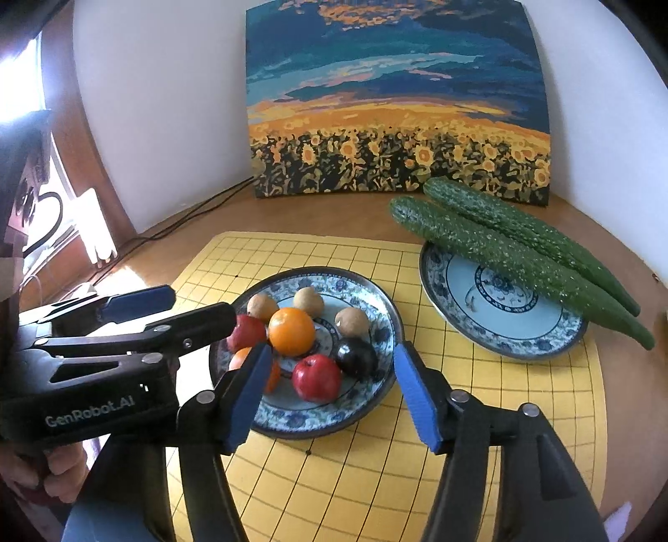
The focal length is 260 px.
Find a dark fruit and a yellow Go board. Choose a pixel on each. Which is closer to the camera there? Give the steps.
Dark fruit: pixel (355, 358), depth ≈ 15.1 cm
Yellow Go board: pixel (365, 482), depth ≈ 11.5 cm
Depths: 11.5 < 15.1
Closer to the camera: yellow Go board
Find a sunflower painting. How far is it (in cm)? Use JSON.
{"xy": [367, 94], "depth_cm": 29.8}
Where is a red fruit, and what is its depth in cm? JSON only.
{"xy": [316, 375], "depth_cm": 14.0}
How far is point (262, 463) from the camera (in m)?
0.129
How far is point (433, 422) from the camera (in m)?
0.067
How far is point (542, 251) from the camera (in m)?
0.173
